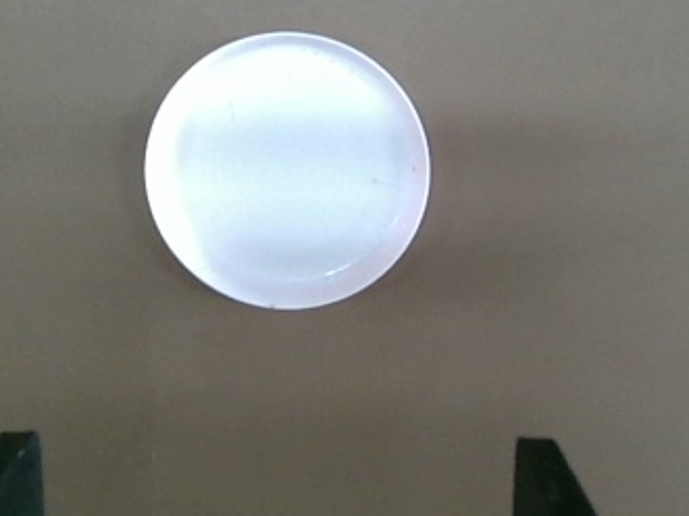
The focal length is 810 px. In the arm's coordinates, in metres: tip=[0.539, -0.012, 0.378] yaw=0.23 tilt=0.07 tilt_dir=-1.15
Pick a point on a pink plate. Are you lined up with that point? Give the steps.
Pink plate: pixel (290, 171)
Where the gripper would land: (310, 147)
Error right in the image ≈ -0.013 m
Error up in the image ≈ -0.016 m
Image right, in the arm's axes = (cos(yaw), sin(yaw)) = (cos(0.23), sin(0.23)) = (0.974, 0.228)
Image up, in the arm's axes = (-sin(yaw), cos(yaw)) = (-0.228, 0.974)
Move = error right × image right + error up × image up = -0.013 × (0.974, 0.228) + (-0.016) × (-0.228, 0.974) = (-0.009, -0.019) m
Target = tip + move = (0.539, -0.012) + (-0.009, -0.019) = (0.530, -0.031) m
Length of the move = √((-0.009)² + (-0.019)²) = 0.021 m
Lined up (within 0.02 m)? 0.021 ≥ 0.02, so no
